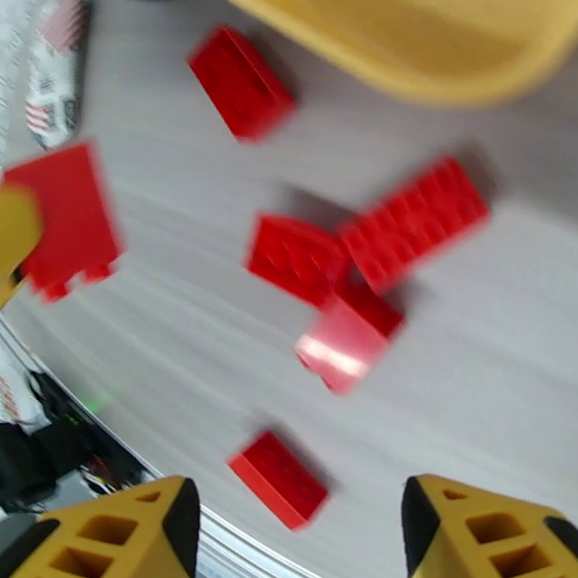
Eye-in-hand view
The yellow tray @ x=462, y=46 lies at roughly 15.3 centimeters from the camera.
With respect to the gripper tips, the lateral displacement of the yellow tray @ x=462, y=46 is 6.9 centimeters to the right.
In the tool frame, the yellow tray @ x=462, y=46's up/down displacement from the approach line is 11.4 centimeters up.
